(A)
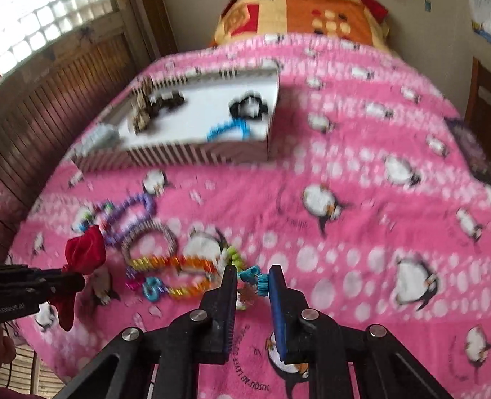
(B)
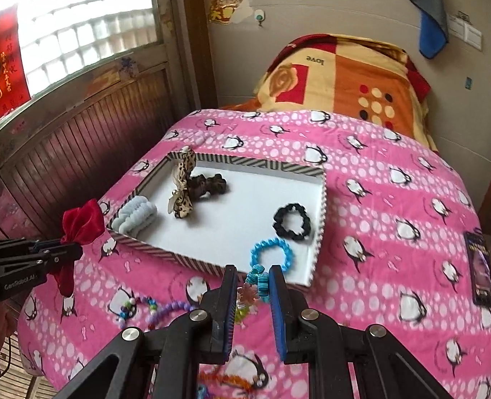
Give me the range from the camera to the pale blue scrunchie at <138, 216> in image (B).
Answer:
32.9 centimetres
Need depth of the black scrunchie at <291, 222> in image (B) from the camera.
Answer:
33.9 centimetres
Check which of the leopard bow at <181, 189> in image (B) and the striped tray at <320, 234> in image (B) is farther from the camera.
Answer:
the leopard bow
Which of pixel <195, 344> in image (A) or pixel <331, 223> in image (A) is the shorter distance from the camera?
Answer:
pixel <195, 344> in image (A)
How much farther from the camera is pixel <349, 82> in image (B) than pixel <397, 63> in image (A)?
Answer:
15.3 centimetres
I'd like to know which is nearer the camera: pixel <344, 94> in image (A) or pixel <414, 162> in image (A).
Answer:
pixel <414, 162> in image (A)
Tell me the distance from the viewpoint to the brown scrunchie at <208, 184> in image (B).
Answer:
39.0 centimetres
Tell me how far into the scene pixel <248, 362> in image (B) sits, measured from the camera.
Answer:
19.9 centimetres
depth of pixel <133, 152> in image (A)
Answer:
25.5 centimetres
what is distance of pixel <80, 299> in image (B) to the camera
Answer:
25.4 centimetres
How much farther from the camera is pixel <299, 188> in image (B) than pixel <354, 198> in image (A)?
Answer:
19.1 centimetres
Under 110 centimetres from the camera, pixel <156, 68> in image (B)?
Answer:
yep
